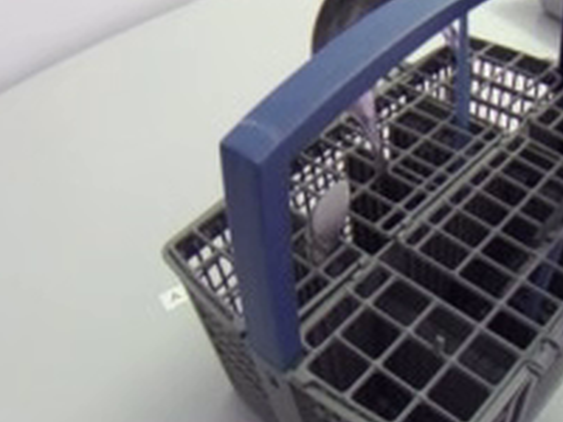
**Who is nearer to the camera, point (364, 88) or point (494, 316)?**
point (364, 88)

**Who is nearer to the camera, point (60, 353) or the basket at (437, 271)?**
basket at (437, 271)

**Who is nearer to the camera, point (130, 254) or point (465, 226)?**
point (465, 226)

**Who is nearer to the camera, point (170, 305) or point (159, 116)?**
point (170, 305)

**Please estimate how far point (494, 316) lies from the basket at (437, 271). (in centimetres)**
3.0

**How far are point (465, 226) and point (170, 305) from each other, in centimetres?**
21.2

